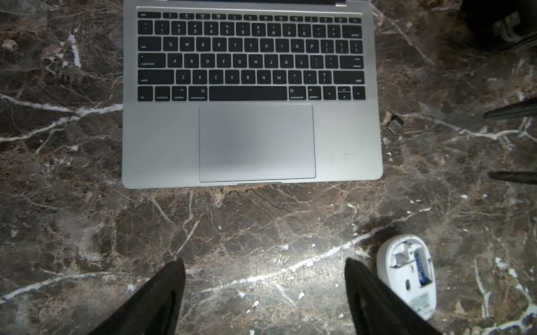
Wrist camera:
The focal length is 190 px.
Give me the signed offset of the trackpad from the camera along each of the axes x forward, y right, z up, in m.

(0.224, -0.009, 0.025)

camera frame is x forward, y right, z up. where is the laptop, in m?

(0.225, -0.016, 0.069)

